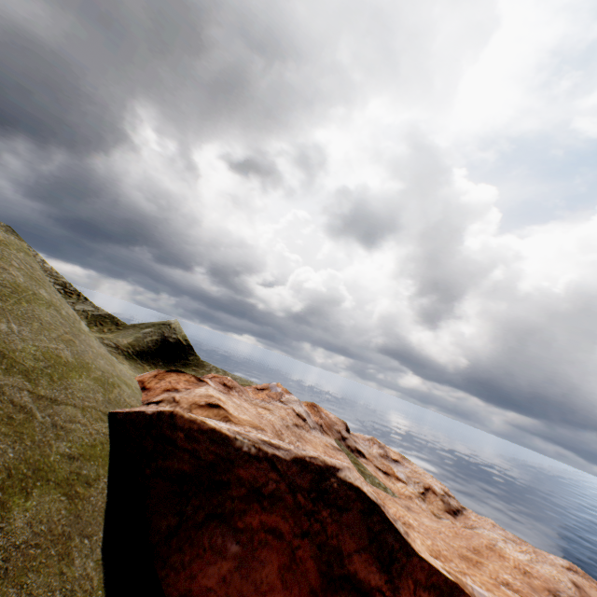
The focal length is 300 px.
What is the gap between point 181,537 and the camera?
10172 millimetres

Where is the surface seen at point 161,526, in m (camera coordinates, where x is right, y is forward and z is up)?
(-4.70, 10.27, -7.85)

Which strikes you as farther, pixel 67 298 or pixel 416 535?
pixel 67 298

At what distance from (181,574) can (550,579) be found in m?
27.6

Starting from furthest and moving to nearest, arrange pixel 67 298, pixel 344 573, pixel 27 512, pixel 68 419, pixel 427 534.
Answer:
1. pixel 67 298
2. pixel 427 534
3. pixel 344 573
4. pixel 68 419
5. pixel 27 512

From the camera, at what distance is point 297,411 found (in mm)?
22688

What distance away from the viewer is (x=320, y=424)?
85.9ft

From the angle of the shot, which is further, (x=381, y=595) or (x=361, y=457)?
(x=361, y=457)

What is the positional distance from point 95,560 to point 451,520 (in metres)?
32.1

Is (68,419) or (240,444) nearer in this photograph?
(68,419)

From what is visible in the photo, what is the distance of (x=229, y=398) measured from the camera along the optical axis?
17594 millimetres

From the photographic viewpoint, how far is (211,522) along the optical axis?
10.5 metres

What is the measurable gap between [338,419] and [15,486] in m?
27.0

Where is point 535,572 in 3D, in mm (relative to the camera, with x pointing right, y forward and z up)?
(17261, 21703, -19906)

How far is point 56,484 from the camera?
8.52m

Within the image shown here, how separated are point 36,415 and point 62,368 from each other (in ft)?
7.43

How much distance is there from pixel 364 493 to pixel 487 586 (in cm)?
764

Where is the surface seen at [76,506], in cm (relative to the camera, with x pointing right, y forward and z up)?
(-645, 865, -601)

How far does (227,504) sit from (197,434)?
2.71 meters

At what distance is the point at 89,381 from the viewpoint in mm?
11977

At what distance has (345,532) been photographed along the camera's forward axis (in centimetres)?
1119

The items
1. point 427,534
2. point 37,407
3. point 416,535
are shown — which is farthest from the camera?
point 427,534

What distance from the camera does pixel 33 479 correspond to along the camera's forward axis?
8.09 m
